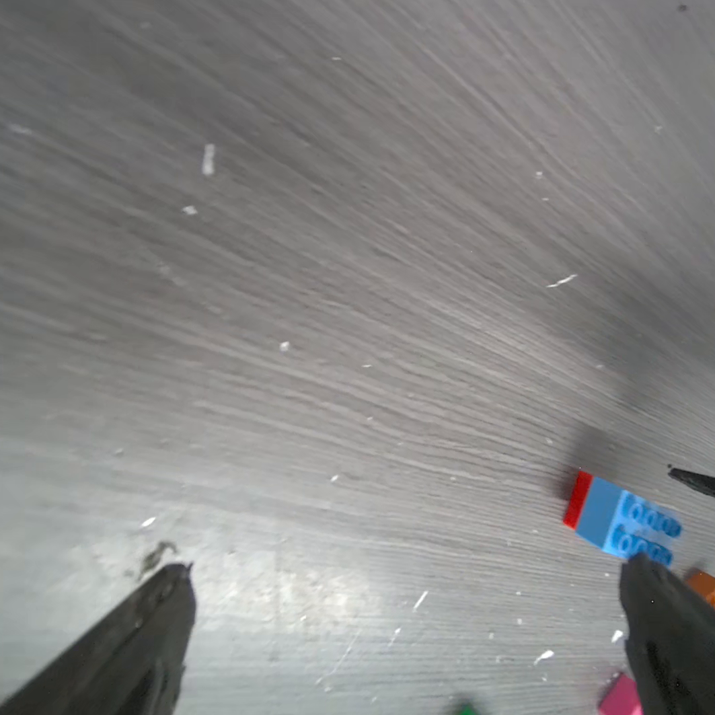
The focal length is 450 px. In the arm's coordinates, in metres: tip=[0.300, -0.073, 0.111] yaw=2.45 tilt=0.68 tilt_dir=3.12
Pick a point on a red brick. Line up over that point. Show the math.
Red brick: at (578, 500)
Where the gripper would land: (273, 460)
Gap right in the image ≈ 0.173 m
Gap up in the image ≈ -0.051 m
Image right, in the arm's axes = (cos(yaw), sin(yaw)) = (cos(2.45), sin(2.45)) = (-0.770, 0.638)
Image up, in the arm's axes = (-sin(yaw), cos(yaw)) = (-0.638, -0.770)
Move = gap right × image right + gap up × image up = 0.173 × (-0.770, 0.638) + (-0.051) × (-0.638, -0.770) = (-0.101, 0.150) m
Target = tip + move = (0.300, -0.073) + (-0.101, 0.150) = (0.199, 0.077) m
Length of the move = √((-0.101)² + 0.150²) = 0.181 m
Already lined up (within 0.02 m)? 0.181 ≥ 0.02, so no
